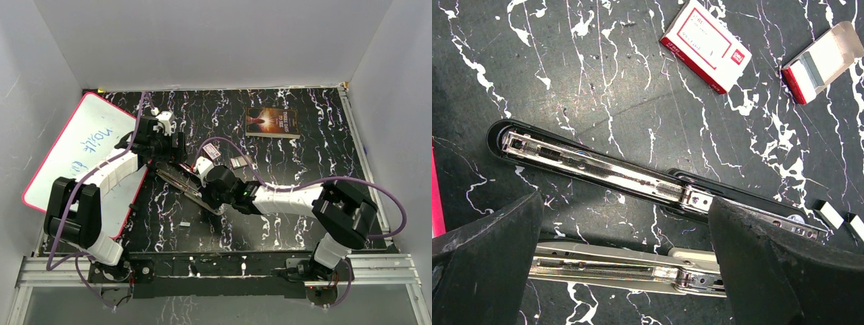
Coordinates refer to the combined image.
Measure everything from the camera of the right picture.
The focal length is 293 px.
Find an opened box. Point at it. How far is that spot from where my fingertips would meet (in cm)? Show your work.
Where the fingertips would meet: at (623, 199), depth ≈ 14.9 cm
Opened box: at (823, 62), depth ≈ 26.4 cm
Ahead = object depth - fingertip depth = 26.4 - 14.9 = 11.5 cm
Right of the fingertips ≈ 18.1 cm
Down from the fingertips ≈ -11.1 cm
Distance = √(ahead² + right² + down²) = √(11.5² + 18.1² + (-11.1)²) = 24.1 cm
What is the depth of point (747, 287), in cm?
10.0
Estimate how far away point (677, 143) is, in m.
0.241
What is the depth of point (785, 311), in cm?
7.6
